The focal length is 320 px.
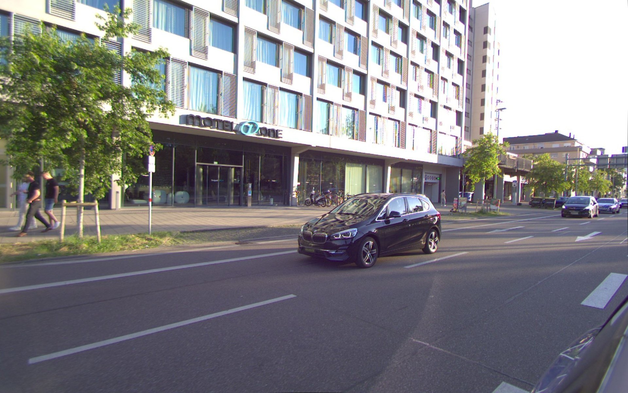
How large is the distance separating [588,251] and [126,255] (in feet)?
39.7

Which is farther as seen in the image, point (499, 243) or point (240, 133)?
point (240, 133)

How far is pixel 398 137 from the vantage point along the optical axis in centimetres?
2946

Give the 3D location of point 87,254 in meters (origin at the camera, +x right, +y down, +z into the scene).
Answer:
(-5.30, 1.42, 7.76)

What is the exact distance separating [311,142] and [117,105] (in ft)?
47.9

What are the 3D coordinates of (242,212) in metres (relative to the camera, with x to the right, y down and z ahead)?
(-3.56, 1.00, 17.27)

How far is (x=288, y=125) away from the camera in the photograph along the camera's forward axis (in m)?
21.3

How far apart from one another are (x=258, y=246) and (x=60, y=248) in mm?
4743

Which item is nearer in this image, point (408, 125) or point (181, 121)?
point (181, 121)

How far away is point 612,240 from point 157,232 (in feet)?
49.7

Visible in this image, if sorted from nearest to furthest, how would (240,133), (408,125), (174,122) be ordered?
(174,122), (240,133), (408,125)

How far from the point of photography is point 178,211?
1616 cm

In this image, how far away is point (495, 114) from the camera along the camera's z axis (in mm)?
67069

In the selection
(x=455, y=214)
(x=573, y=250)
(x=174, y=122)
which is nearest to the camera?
(x=573, y=250)

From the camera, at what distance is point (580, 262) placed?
24.1 ft

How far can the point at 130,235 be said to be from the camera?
31.2ft

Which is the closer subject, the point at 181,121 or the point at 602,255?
the point at 602,255

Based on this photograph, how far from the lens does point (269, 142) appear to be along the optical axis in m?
22.6

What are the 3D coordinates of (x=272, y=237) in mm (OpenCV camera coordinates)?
(-1294, 1473, 11200)

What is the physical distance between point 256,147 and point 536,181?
37.1 metres

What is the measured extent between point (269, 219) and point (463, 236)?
8.11 meters

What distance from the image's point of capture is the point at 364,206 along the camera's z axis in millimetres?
8919

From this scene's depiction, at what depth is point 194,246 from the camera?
9153 mm
